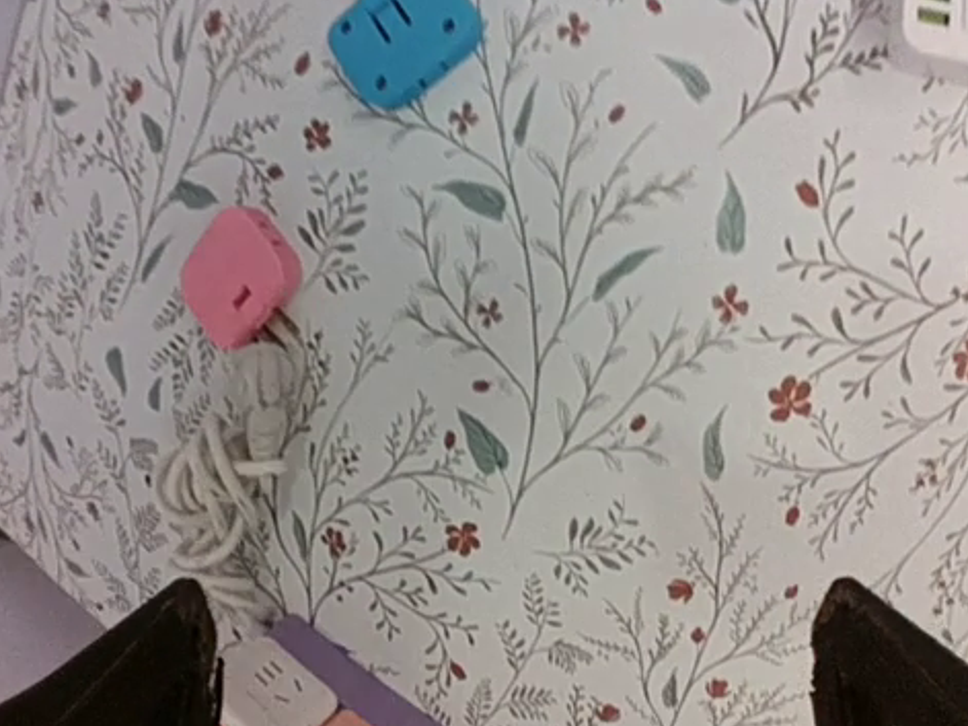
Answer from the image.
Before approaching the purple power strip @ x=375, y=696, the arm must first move 2.9 inches left and 10.2 inches down.
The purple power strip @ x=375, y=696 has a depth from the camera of 12.9 inches.
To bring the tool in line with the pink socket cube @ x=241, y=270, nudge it left.
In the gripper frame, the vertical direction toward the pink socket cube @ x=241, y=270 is down.
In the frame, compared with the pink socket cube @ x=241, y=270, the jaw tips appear lower.
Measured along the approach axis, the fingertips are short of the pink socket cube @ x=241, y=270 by 9.5 inches.
